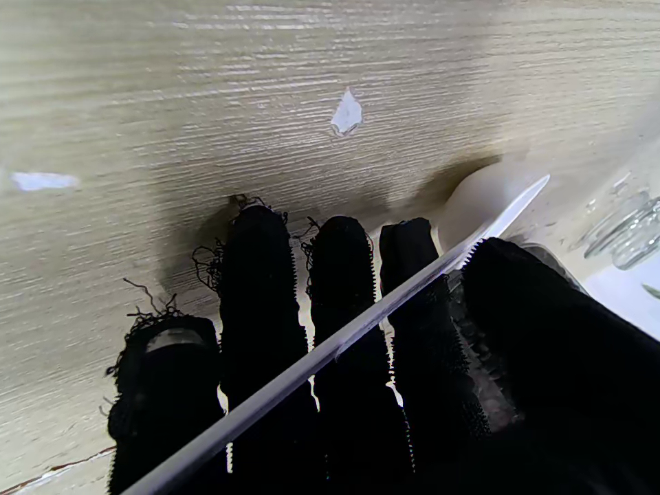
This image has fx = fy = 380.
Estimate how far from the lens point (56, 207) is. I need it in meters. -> 0.079m
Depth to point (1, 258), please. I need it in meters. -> 0.083m
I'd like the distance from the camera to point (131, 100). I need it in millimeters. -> 69mm
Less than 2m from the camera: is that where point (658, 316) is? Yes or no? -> yes
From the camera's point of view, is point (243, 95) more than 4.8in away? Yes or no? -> no
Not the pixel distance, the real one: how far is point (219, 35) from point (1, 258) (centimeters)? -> 6.4cm
